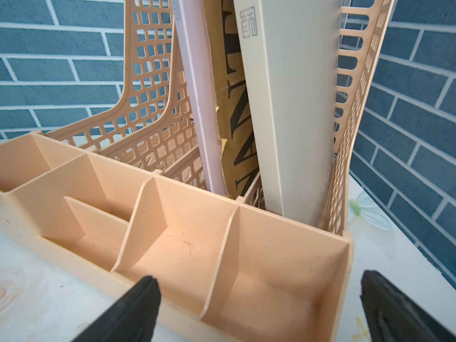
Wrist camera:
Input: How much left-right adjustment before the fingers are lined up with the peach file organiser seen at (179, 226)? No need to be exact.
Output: 0.08m to the left
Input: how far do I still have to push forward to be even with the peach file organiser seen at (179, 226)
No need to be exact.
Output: about 0.10m
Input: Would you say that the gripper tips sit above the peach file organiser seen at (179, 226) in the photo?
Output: no
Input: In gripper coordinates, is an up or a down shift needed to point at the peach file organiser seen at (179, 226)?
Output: down
